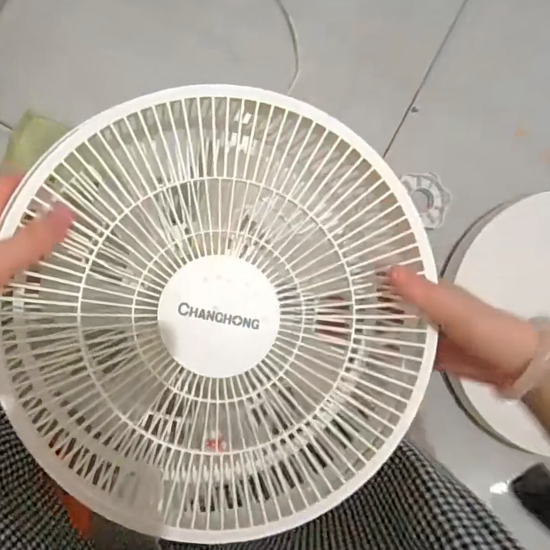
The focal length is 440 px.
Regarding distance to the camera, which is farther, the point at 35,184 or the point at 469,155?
the point at 469,155

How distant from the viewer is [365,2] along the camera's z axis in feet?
1.938

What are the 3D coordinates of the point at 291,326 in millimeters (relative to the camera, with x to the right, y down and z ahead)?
(6, 34, 302)

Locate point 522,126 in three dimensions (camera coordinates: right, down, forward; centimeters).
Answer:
(34.4, -21.7, 72.9)

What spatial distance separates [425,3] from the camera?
583 millimetres

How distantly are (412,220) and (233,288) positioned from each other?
13.2cm

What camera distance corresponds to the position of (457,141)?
0.749 m

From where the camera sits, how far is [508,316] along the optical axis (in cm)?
33.7

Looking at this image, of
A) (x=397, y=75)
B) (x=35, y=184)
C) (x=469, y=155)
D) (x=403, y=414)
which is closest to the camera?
(x=35, y=184)

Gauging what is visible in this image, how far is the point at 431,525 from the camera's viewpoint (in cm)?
30.5

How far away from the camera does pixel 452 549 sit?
28.6 centimetres

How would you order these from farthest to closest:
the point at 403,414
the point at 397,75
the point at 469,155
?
the point at 469,155 > the point at 397,75 > the point at 403,414

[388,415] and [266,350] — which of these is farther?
[388,415]

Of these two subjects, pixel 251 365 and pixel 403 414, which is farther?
pixel 403 414

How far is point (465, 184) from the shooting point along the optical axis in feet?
2.482

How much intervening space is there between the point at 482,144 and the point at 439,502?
1.925 ft

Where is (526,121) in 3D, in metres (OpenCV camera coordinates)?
(0.348, -0.223, 0.727)

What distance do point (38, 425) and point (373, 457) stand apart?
8.95 inches

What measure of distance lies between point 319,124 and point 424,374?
18.4 cm

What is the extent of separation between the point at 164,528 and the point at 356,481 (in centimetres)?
13.3

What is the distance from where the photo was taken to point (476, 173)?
75.2cm

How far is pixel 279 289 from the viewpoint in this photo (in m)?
0.296

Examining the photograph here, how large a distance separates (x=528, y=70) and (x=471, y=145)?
0.118 m
